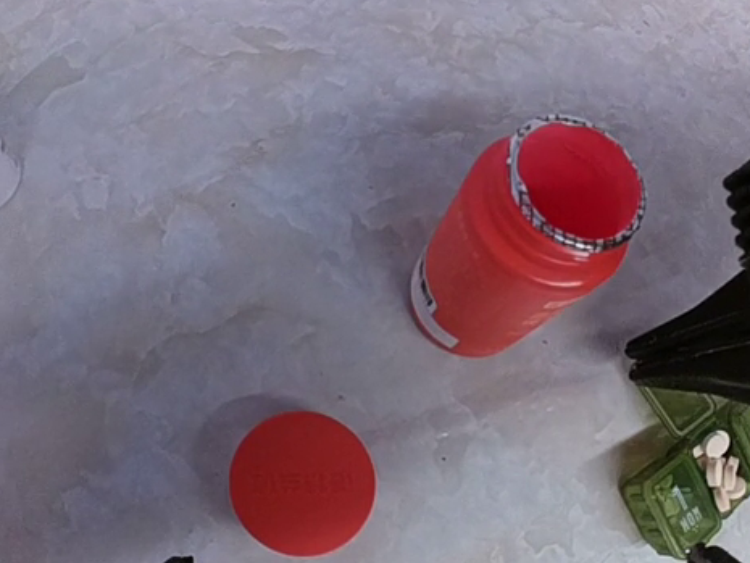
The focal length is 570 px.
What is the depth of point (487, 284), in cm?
16.5
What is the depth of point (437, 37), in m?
0.284
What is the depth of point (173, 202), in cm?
22.2
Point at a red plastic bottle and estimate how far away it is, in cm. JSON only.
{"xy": [544, 212], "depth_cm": 14.6}
